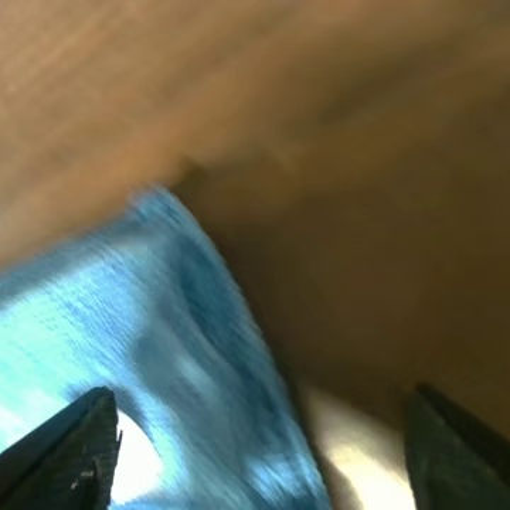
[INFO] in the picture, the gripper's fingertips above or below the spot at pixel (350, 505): above
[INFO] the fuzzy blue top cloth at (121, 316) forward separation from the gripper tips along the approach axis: 41 millimeters
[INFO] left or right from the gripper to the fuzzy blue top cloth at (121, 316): left
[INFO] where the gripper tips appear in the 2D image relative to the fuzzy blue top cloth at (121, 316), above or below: below
